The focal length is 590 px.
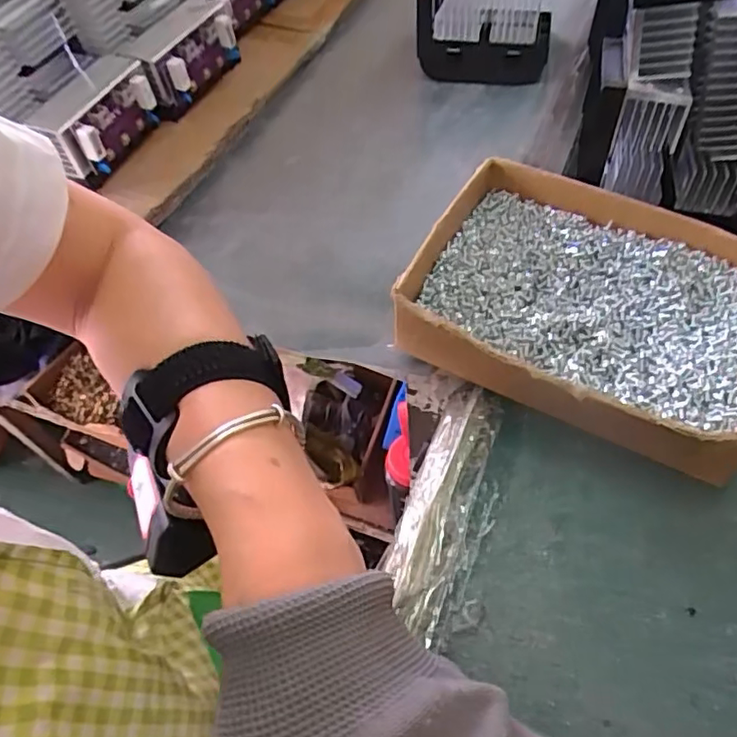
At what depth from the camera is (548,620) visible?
277 millimetres

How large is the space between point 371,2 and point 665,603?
1.974ft

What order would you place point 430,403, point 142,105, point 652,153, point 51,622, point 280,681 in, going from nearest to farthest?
point 280,681 → point 51,622 → point 652,153 → point 430,403 → point 142,105

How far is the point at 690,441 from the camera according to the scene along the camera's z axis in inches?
10.90

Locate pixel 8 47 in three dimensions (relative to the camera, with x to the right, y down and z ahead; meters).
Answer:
(-0.253, -0.228, 0.445)

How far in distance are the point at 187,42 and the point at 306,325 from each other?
285mm

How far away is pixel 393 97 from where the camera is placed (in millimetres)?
565

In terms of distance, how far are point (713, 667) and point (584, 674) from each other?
60mm

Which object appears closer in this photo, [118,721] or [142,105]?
[118,721]

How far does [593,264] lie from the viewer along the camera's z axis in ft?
1.204

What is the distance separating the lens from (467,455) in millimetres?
328

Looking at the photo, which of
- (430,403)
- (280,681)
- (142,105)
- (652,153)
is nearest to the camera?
(280,681)

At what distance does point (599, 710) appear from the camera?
25.4 cm

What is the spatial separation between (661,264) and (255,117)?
36.7 centimetres

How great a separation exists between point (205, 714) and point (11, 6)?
52.0cm

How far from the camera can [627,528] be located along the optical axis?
0.297 m

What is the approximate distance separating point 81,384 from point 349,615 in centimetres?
78.2

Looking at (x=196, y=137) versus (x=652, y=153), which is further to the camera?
(x=196, y=137)

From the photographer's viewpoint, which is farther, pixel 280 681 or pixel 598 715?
pixel 598 715

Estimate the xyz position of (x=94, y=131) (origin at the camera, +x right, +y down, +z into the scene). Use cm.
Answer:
(-19.5, -17.0, 44.5)

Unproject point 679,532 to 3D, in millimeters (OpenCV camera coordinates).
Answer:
(161, 85, 293)

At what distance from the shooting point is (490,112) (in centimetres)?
51.0

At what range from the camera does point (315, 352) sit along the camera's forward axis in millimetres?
386
